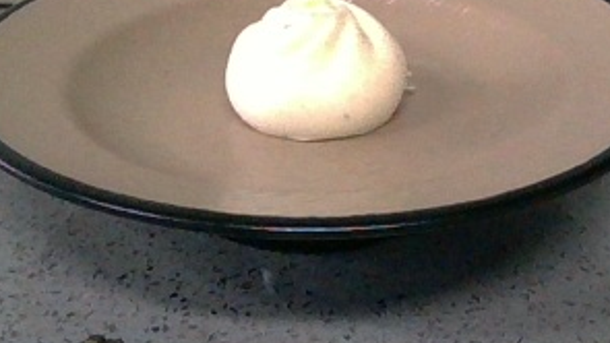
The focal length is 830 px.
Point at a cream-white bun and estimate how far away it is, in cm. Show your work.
Pixel: (317, 73)
Edge pixels: (228, 67), (406, 67)
Apparent size = 406 - 228 = 178 px
True size ≈ 5.7 cm
Distance from the camera = focal length · true size / apparent size = 830 · 5.7 / 178 = 26.6 cm
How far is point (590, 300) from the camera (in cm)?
23.2
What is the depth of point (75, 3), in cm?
30.4
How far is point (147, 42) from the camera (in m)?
0.309
